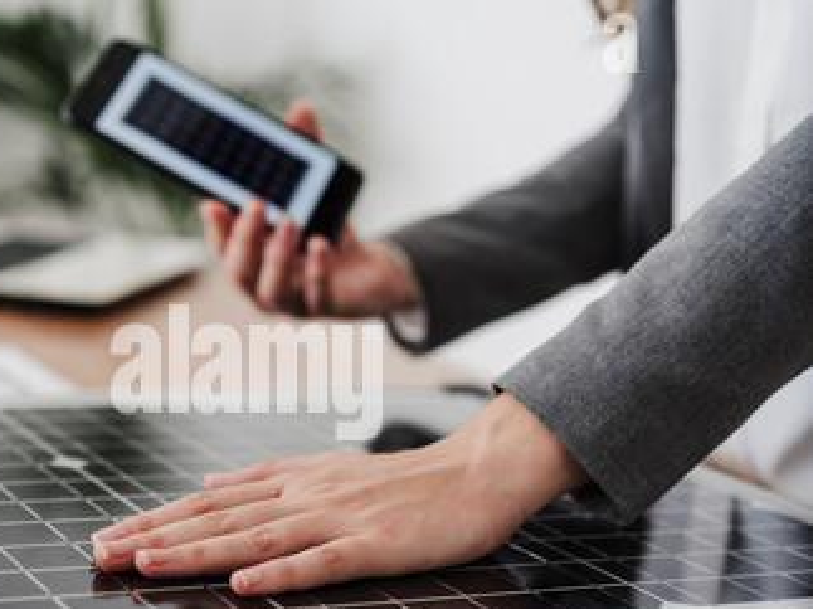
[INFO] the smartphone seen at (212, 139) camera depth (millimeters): 1193
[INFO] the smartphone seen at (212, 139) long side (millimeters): 138
